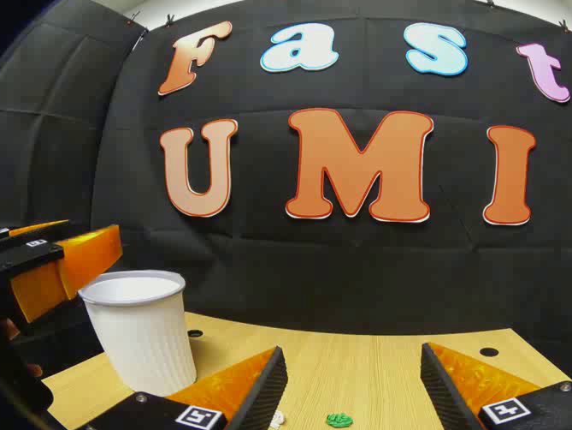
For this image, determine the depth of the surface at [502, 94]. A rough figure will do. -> roughly 52 cm
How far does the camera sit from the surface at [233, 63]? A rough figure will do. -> roughly 76 cm
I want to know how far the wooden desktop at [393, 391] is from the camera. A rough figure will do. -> roughly 40 cm
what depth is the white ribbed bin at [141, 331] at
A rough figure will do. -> roughly 36 cm
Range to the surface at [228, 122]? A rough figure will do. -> roughly 75 cm
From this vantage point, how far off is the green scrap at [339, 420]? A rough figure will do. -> roughly 33 cm
